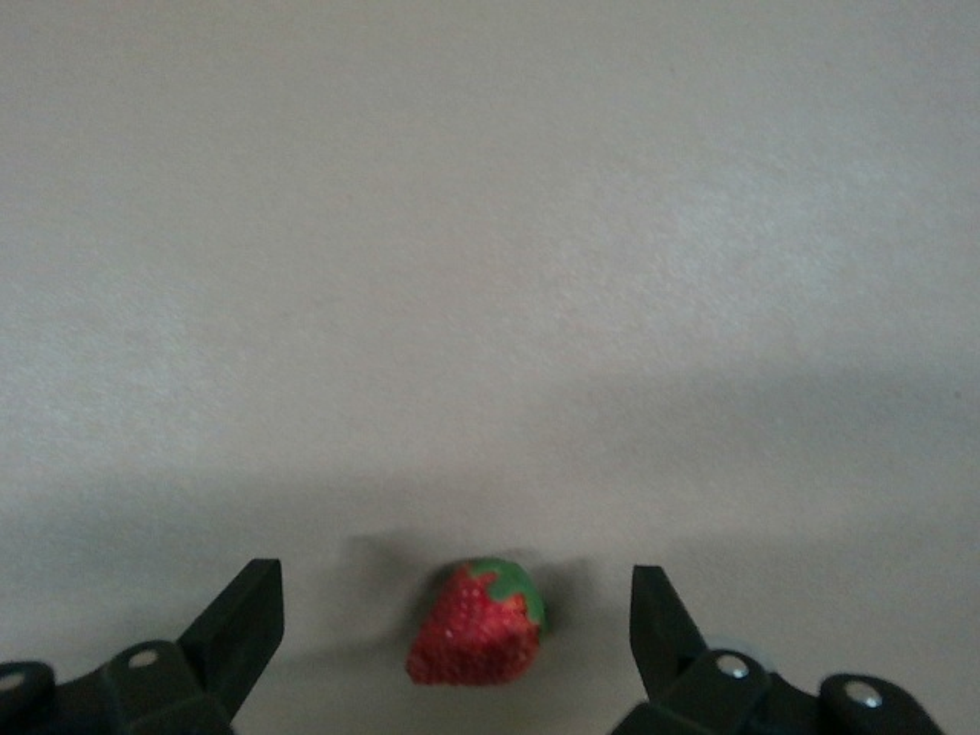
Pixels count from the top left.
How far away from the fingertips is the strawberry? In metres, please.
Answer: 0.015 m
